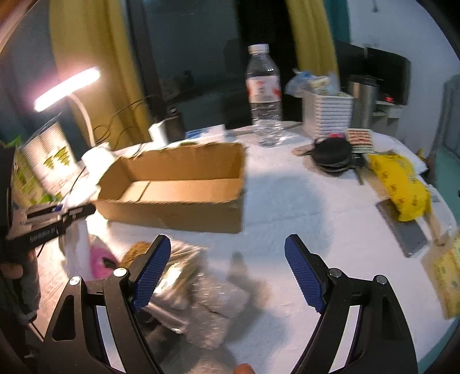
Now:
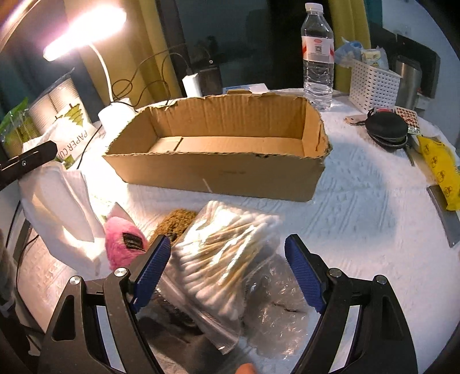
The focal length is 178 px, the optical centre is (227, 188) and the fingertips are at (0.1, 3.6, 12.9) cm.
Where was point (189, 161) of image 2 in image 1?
[146, 207]
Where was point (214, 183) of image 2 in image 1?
[167, 222]
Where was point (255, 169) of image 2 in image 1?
[188, 212]
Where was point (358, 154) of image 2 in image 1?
[297, 185]
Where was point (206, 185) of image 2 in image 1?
[162, 223]
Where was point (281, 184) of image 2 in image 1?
[210, 222]
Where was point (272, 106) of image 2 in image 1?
[215, 154]
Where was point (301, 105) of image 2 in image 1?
[238, 150]
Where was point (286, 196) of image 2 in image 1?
[220, 230]
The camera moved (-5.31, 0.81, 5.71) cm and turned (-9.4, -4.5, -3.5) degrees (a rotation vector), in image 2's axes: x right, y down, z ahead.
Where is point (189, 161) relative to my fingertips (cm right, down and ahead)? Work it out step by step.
Match in image 1: (146, 207)
Lens distortion: too large to triangulate
Depth by eye: about 15.5 cm
Right of the camera = (x - centre x) * depth / focal length = (189 - 227) * 15.5 / 178 = -3.3 cm
Down from the camera = (y - centre y) * depth / focal length = (161 - 188) * 15.5 / 178 = -2.4 cm
From the fingertips = (right, down, depth) - fingertips = (-3.3, -2.4, 15.5) - (0.1, 3.6, 12.9) = (-3.4, -6.0, 2.6) cm
Is that point where the fingertips would close? no
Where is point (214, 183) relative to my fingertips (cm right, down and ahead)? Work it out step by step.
Match in image 1: (167, 222)
Lens distortion: too large to triangulate
Depth by eye: about 18.1 cm
Right of the camera = (x - centre x) * depth / focal length = (214 - 227) * 18.1 / 178 = -1.3 cm
Down from the camera = (y - centre y) * depth / focal length = (183 - 188) * 18.1 / 178 = -0.5 cm
From the fingertips = (right, down, depth) - fingertips = (-1.3, -0.5, 18.1) - (0.1, 3.6, 12.9) = (-1.4, -4.1, 5.2) cm
Is that point where the fingertips would close? no
